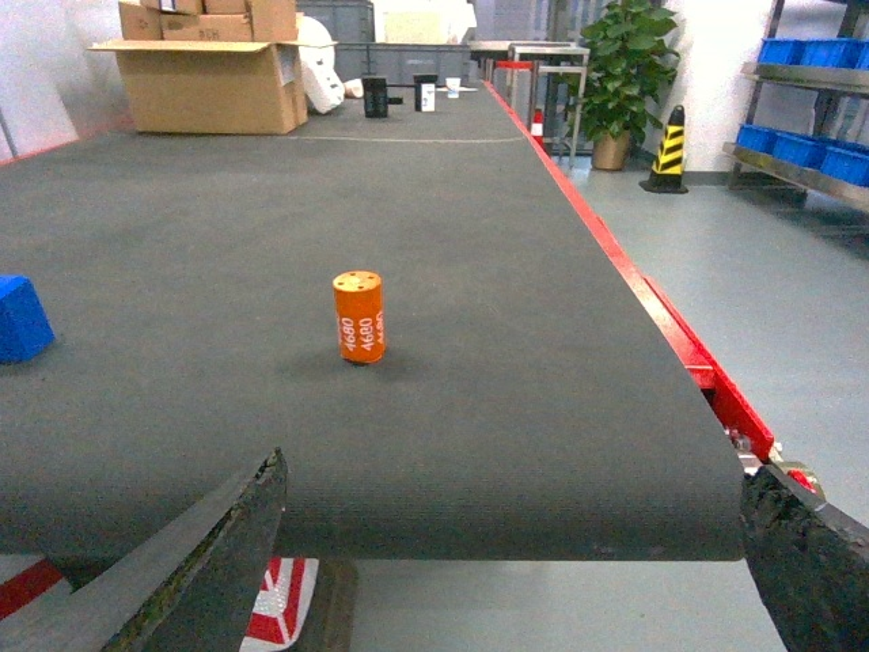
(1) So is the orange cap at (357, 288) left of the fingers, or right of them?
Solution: left
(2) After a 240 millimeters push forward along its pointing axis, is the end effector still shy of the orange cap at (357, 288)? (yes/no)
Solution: yes
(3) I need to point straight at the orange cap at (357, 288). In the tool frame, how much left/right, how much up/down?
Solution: left by 94 millimeters, then down by 139 millimeters
